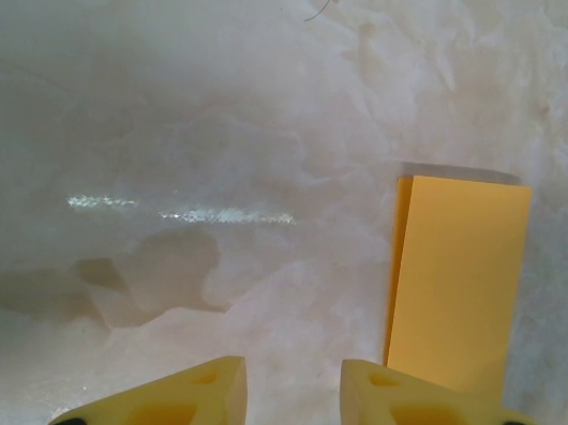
Q1. Camera distance of point (240, 124)? Measure in cm. Answer in a sentence.
A1. I'd say 13 centimeters.

Q2. Point (525, 184) or point (71, 407), which one's closer? Answer in a sentence.
A2. Point (71, 407) sits closer.

Q3. depth from camera for point (543, 407)
Measure in cm. Tell me briefly.
A3. About 26 centimeters.

Q4. Which is at a greater distance from the camera, point (203, 92) or point (541, 310)? Answer in a sentence.
A4. That would be point (541, 310).

Q5. Give me the range from the camera to point (294, 290). Measure in cm. Answer in a sentence.
A5. Point (294, 290) sits about 15 centimeters away.

